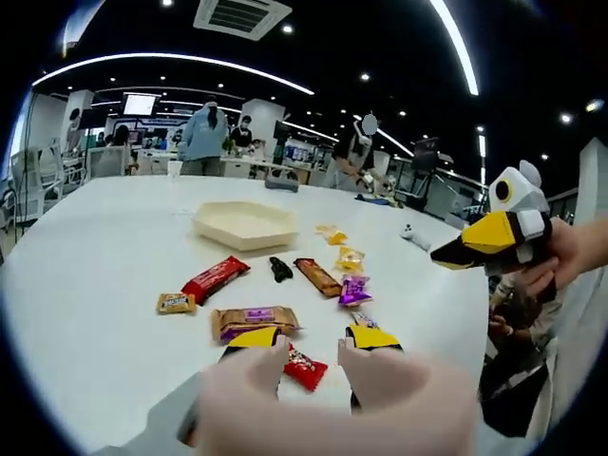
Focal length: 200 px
The purple packet seen at 355,292 — depth? In mm, please. Leave out the unit.
243

Depth reading at the purple label seen at 256,316? In mm, please. Leave out the unit.
170

what depth is the spot at 257,315 at
In mm, please. Leave out the unit.
171

What depth does the camera see the orange-brown bar seen at 316,275 at? In mm, please. Leave out the unit.
275

Can you tell how far the beige hexagonal tray seen at 244,224 is from the camera? In mm, please. Leave out the unit.
409

